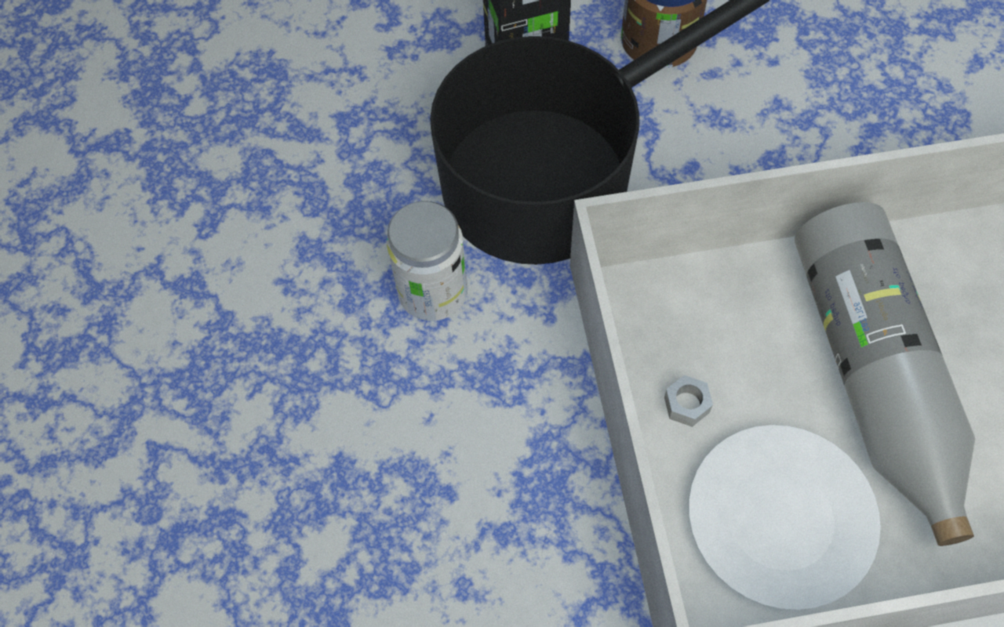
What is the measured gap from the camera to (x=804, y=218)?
104.4 cm

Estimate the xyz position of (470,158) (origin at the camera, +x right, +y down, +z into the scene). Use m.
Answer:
(-0.034, -0.164, 1.124)

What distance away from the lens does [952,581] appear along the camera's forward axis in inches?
35.90

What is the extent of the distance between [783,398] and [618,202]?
24.2 centimetres

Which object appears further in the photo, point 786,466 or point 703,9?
point 703,9

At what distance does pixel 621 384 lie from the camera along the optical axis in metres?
0.876

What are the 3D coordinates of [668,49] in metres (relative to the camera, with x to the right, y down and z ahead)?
(0.163, -0.257, 1.033)

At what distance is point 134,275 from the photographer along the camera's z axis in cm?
107.3

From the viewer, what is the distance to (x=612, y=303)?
104.3 cm

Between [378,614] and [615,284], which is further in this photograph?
[615,284]

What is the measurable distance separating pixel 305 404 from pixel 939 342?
60.8 cm

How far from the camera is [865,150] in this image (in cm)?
112.3

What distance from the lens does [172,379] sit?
101.9cm

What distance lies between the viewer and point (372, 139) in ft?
3.753

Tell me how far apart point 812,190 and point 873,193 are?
71mm

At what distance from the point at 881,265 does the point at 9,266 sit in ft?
2.802

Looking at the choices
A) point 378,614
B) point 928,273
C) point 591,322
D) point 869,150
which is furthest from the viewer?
point 869,150

